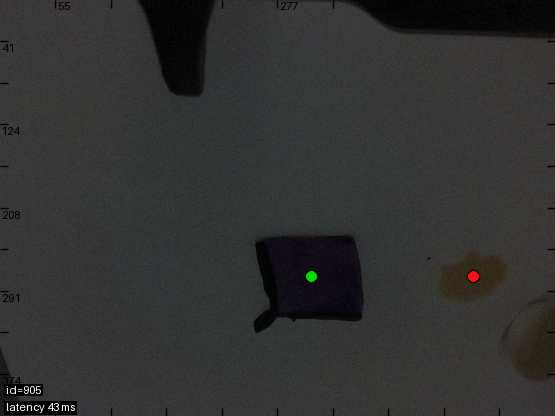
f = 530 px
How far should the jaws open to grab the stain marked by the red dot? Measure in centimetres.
7.5 cm
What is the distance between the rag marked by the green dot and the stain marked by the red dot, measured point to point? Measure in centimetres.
18.6 cm
